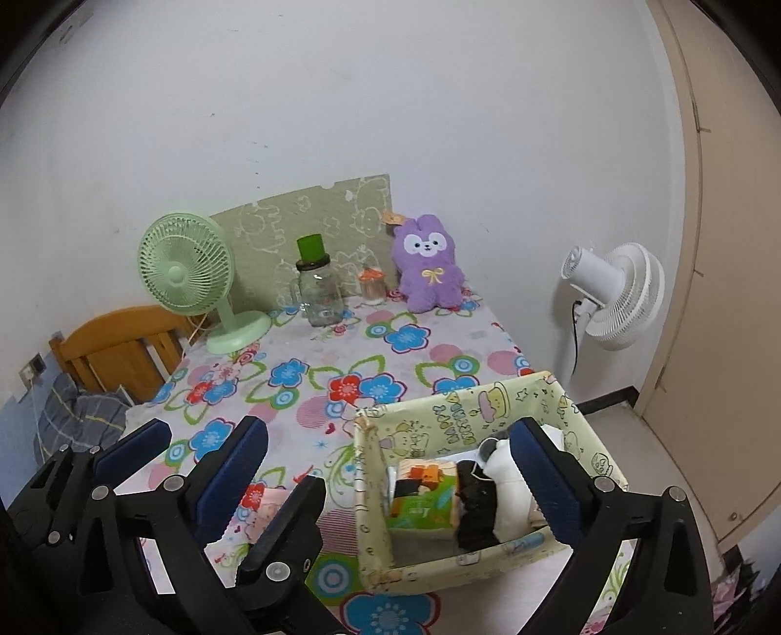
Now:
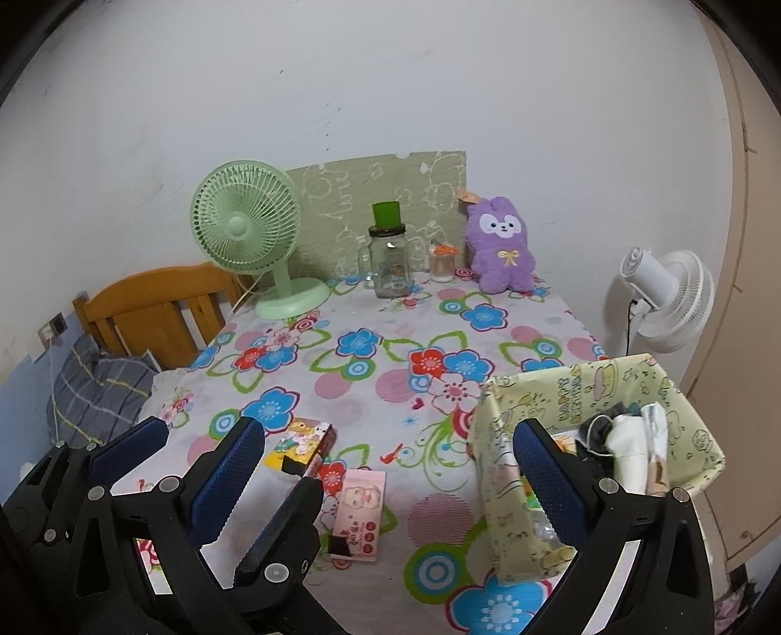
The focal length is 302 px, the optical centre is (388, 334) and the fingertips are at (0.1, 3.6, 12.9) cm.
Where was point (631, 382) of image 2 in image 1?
[531, 401]
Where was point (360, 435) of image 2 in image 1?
[279, 459]
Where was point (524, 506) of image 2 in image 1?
[363, 528]
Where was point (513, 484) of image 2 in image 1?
[357, 508]
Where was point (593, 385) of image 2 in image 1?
[478, 409]
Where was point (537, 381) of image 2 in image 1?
[407, 410]
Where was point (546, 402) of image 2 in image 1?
[426, 427]
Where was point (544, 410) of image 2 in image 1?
[427, 434]
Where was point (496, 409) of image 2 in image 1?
[357, 439]
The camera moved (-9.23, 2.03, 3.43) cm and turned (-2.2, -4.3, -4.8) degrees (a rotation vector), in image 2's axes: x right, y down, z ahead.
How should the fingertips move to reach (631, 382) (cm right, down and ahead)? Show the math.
Match in image 1: (531, 401)
Lens distortion: too large to triangulate
Depth ≈ 22.7 cm
Right of the camera ≈ 24.6 cm
Down from the camera ≈ 4.8 cm
Offset = (right, down, depth) - fingertips = (24.6, 4.8, 22.7) - (0.1, 3.6, 12.9) = (24.5, 1.2, 9.8) cm
Between the fingers? no
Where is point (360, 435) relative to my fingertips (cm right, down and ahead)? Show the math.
Match in image 1: (279, 459)
Lens distortion: too large to triangulate
Depth ≈ 32.0 cm
Right of the camera ≈ -3.1 cm
Down from the camera ≈ 11.2 cm
Offset = (right, down, depth) - fingertips = (-3.1, 11.2, 32.0) - (0.1, 3.6, 12.9) = (-3.2, 7.6, 19.1) cm
Between the fingers? no
